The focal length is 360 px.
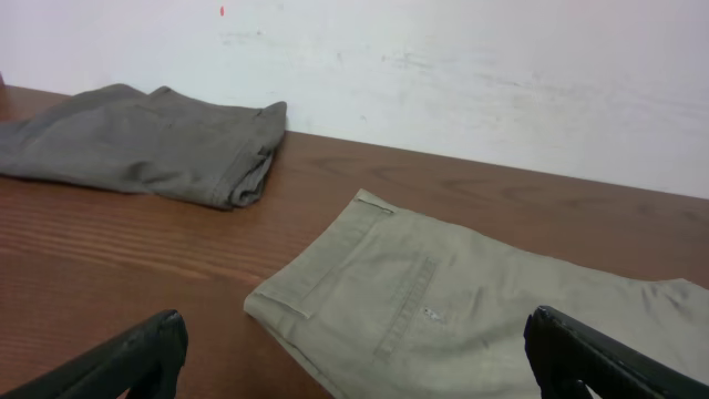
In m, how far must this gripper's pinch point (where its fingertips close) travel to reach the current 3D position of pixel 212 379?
0.192

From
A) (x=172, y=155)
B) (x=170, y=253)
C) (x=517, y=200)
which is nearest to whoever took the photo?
(x=170, y=253)

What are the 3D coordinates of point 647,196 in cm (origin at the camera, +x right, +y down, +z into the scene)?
(50.6, -0.7, 61.9)

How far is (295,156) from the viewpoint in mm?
524

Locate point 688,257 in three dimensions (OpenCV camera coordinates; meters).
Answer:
(0.442, 0.076, 0.474)

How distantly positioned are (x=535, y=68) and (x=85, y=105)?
2.108ft

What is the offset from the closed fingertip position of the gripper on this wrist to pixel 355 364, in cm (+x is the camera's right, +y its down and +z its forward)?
(0.0, 8.7, 16.9)

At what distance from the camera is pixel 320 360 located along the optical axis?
0.855 feet

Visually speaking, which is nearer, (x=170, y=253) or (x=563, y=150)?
(x=170, y=253)

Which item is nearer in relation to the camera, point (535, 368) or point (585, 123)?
point (535, 368)

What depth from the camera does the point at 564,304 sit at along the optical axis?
359 mm

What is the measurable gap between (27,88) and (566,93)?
2.809 ft

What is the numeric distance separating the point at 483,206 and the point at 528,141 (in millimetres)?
186

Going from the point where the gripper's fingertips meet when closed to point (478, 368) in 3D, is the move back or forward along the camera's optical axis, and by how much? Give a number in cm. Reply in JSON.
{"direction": "forward", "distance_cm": 18.4}

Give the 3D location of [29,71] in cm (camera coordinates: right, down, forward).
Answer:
(-51.3, -20.2, 55.8)

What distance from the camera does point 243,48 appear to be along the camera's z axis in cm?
53.2

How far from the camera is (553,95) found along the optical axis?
0.557 m

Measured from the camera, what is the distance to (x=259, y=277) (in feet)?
1.050

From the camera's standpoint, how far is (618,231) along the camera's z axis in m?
0.501

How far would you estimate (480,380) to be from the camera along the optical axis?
10.62 inches

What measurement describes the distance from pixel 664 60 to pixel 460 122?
30.4 centimetres

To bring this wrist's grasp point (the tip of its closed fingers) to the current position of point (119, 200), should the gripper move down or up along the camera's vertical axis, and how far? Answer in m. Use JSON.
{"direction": "up", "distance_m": 0.034}

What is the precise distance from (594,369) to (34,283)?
0.363 metres

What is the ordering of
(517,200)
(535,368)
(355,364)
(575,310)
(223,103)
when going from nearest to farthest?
1. (535,368)
2. (355,364)
3. (575,310)
4. (517,200)
5. (223,103)

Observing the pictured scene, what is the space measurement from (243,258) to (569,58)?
1.756ft

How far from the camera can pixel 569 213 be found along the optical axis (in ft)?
1.708

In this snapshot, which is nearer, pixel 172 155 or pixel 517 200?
pixel 172 155
